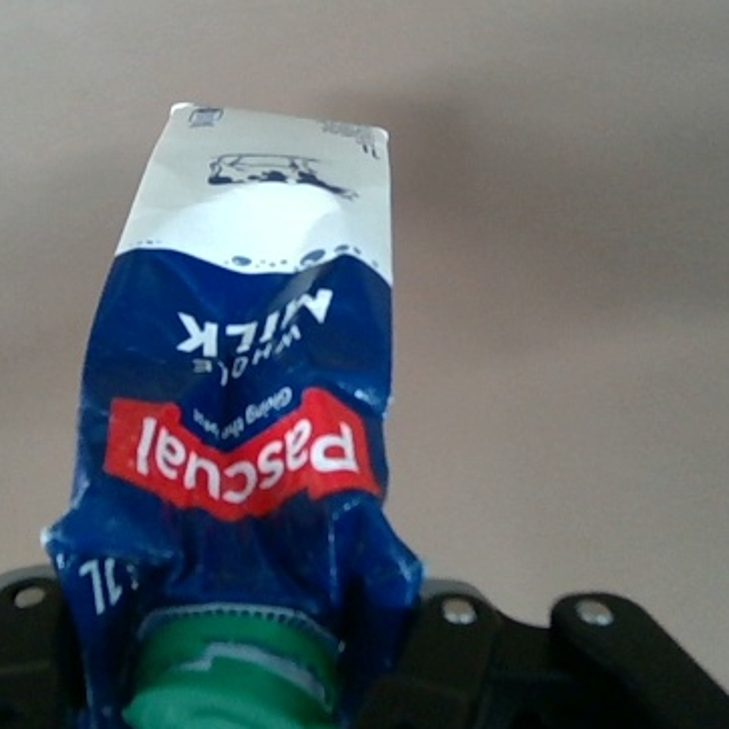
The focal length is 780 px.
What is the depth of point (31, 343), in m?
0.480
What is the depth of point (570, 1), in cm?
37.8
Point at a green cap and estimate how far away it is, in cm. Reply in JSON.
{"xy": [236, 667], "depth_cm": 10.3}
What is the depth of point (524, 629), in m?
0.110
